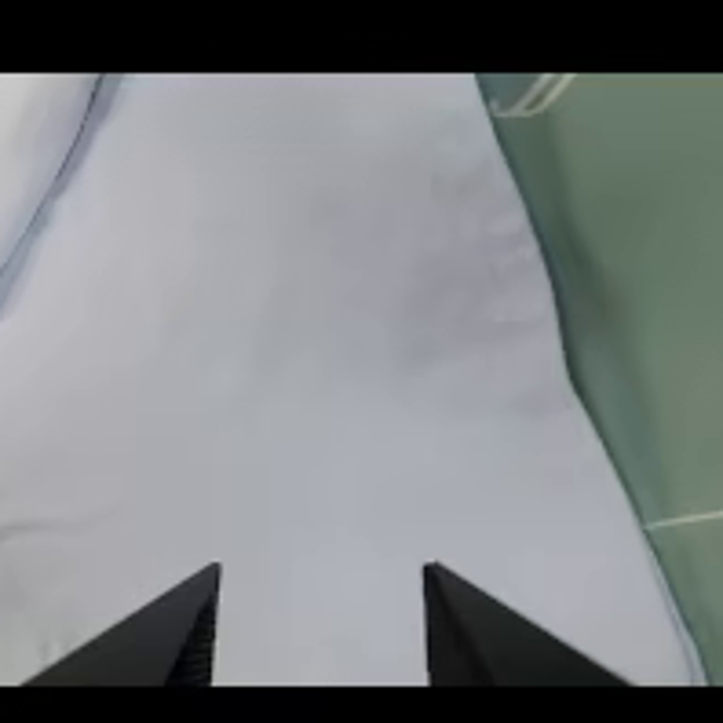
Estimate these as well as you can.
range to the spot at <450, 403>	0.260 meters
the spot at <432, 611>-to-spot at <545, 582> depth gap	0.071 meters
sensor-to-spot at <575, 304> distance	0.229 meters
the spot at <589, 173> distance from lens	0.220 meters
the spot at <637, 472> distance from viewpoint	0.228 meters
